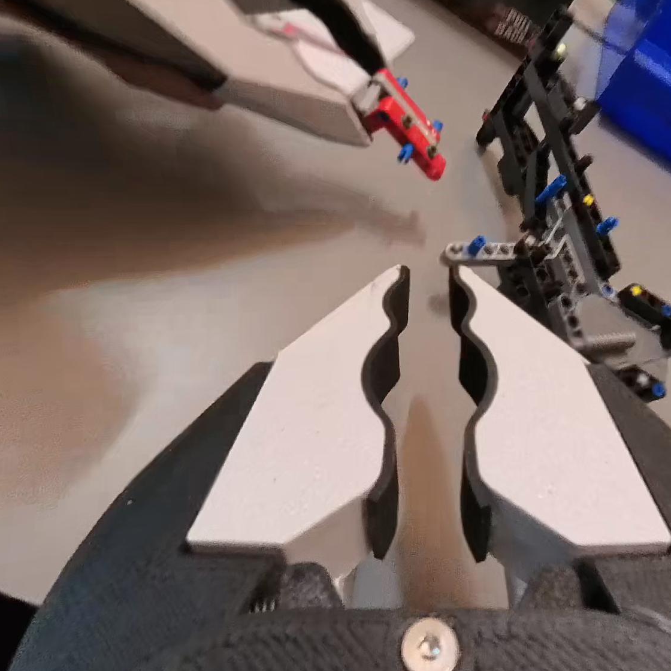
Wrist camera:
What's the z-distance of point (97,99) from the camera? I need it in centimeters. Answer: 21.0cm.
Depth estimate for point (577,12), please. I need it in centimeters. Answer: 46.7cm.
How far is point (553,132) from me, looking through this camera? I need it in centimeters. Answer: 20.4cm.
